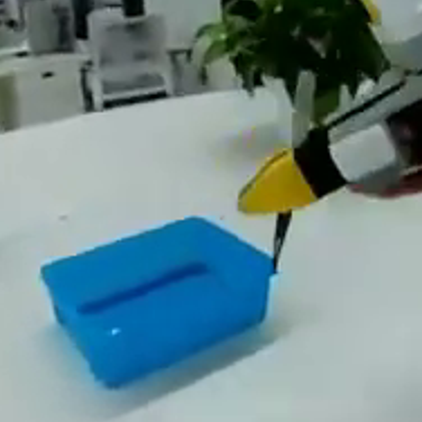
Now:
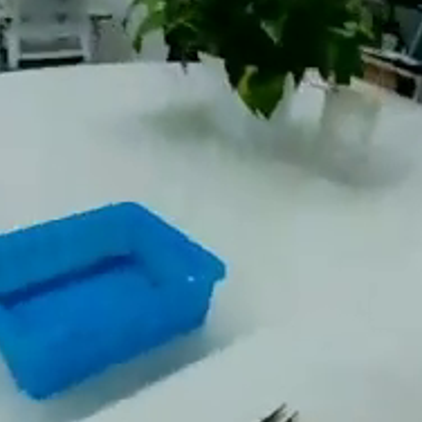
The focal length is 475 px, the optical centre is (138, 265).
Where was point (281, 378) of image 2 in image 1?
[339, 365]
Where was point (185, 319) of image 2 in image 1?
[249, 314]
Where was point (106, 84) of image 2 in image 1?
[181, 114]
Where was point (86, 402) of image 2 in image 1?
[156, 391]
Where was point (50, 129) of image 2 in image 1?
[131, 161]
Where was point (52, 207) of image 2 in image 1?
[133, 230]
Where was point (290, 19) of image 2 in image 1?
[334, 33]
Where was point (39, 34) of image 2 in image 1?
[121, 74]
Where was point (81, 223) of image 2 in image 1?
[154, 239]
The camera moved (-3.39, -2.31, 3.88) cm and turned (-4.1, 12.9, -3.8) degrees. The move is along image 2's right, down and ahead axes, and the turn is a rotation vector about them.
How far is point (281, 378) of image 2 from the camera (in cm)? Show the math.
In image 1: (339, 365)
Lens distortion: too large to triangulate
Depth ≈ 32.8 cm
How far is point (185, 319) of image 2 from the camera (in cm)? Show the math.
In image 1: (249, 314)
Lens distortion: small
Without the rotation = (249, 314) rotated by (4.1, -12.9, 3.8) degrees = (138, 282)
Parallax in x = 138 - 185 = -47 px
Pixels from centre = 138 - 138 = 0 px
Depth = (focal length * move right - pixels from centre * move ahead) / parallax = (475 * (-3.39) - 0 * 3.88) / (-47) = (-1610.25 - 0) / (-47) = -1610.25 / (-47) = 34.3 cm
